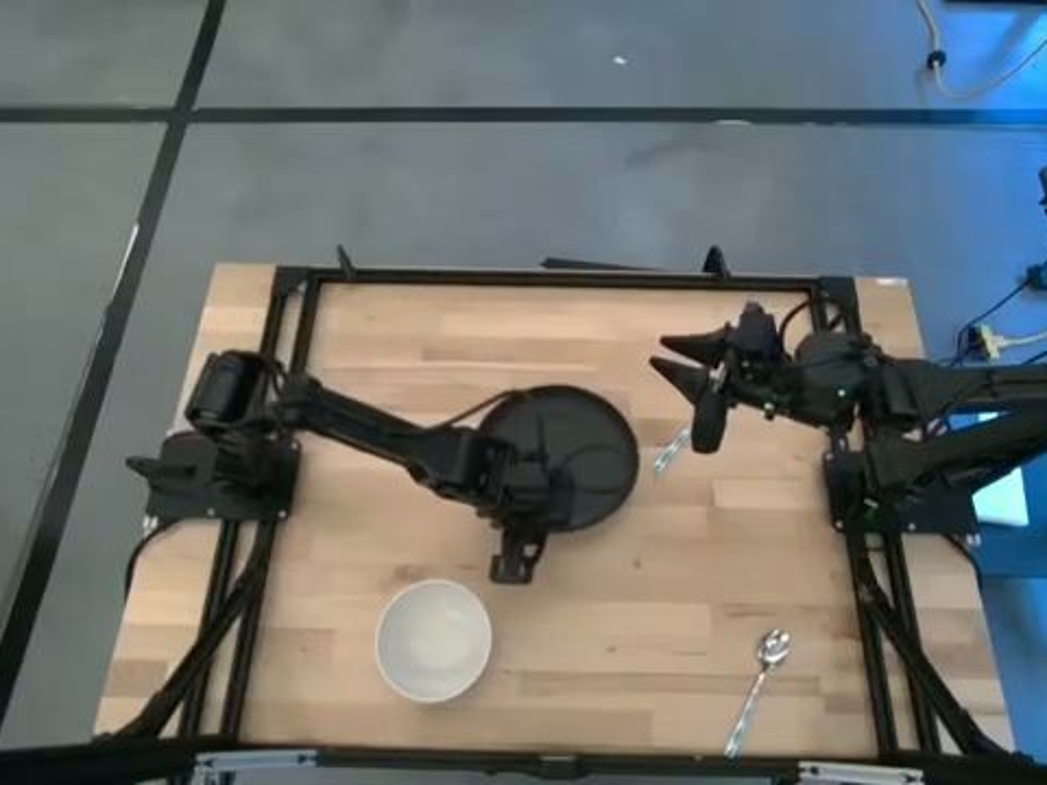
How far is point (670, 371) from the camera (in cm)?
76.6
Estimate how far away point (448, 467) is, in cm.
74.3
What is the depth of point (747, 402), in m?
0.745
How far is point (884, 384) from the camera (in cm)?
70.2
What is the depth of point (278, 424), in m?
0.679
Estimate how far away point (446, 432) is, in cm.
75.4
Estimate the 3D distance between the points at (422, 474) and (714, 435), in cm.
30.8
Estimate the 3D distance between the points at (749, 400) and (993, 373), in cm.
24.0
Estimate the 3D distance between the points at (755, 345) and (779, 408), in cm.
8.9
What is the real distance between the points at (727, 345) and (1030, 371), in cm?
29.6
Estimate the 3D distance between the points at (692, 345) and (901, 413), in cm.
22.5
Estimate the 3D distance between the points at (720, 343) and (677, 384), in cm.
6.6
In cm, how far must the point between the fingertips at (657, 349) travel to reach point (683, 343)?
3.0
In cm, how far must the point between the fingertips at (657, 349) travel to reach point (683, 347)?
3.1
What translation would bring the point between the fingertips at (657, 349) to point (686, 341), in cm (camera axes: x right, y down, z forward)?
3.1, -0.9, -0.7
